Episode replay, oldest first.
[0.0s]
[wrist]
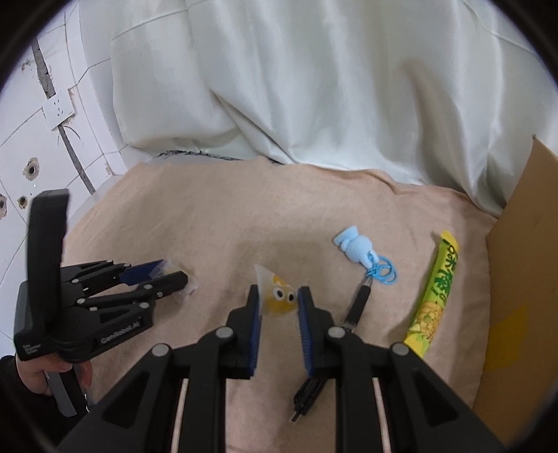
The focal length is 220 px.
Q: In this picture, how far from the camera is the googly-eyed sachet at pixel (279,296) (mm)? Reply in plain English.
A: 128 mm or so.
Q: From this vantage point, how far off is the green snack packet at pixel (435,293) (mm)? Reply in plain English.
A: Its depth is about 145 mm.
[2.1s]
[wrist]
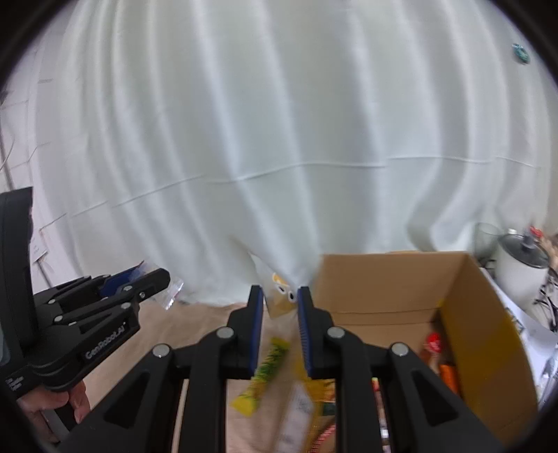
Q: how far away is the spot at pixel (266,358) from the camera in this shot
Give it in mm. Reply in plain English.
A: Its depth is about 308 mm.
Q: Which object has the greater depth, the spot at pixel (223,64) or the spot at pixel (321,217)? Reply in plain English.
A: The spot at pixel (321,217) is the more distant one.
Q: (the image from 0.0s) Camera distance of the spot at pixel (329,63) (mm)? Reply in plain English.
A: Its depth is about 215 mm.
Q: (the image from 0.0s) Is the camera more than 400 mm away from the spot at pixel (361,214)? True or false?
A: false
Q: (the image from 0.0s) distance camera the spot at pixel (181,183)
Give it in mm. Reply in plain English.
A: The camera is 343 mm from the spot at pixel (181,183).
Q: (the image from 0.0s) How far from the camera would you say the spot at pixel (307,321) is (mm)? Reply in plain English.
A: Around 91 mm.
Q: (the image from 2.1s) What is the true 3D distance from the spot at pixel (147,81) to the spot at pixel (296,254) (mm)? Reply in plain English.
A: I get 459 mm.
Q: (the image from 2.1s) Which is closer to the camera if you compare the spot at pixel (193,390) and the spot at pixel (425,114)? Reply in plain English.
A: The spot at pixel (193,390).
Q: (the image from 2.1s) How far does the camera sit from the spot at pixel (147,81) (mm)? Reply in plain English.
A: About 274 mm.
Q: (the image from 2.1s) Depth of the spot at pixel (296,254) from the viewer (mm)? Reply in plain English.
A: It's about 381 mm away.
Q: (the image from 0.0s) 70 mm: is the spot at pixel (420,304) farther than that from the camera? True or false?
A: true
